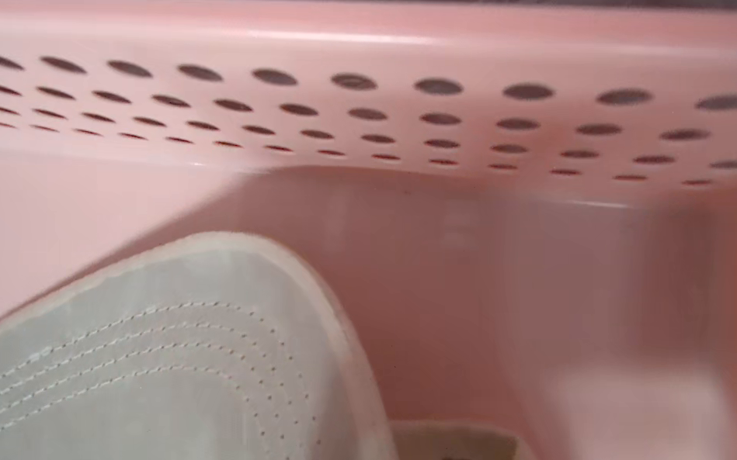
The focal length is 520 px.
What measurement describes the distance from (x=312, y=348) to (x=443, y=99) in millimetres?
54

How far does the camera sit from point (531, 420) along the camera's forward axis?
144mm

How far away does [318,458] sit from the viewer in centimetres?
10.6

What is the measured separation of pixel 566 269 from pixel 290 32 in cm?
10.0

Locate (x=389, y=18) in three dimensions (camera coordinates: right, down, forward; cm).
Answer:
(0.3, -3.2, 8.2)

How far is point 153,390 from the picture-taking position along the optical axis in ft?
0.454

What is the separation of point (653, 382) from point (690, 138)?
0.232ft

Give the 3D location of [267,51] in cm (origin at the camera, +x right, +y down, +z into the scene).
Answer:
(-1.7, -2.8, 8.7)

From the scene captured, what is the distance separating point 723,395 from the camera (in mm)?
133

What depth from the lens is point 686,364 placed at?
140mm

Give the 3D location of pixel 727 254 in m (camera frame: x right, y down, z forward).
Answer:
(0.090, 0.005, 0.133)

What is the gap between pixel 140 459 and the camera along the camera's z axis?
0.449 ft

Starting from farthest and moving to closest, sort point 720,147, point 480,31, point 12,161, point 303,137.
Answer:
point 12,161 → point 303,137 → point 720,147 → point 480,31

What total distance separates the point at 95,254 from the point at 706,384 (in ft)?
0.586

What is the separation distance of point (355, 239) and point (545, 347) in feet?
0.196

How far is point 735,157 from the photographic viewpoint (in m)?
0.103

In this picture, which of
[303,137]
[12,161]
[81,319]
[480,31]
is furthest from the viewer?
[12,161]

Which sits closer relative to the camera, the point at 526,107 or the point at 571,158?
the point at 526,107

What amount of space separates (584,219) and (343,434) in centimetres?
8.8

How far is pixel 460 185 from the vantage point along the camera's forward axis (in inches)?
5.80

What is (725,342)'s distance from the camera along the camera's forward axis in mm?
132

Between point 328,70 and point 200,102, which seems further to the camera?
point 200,102
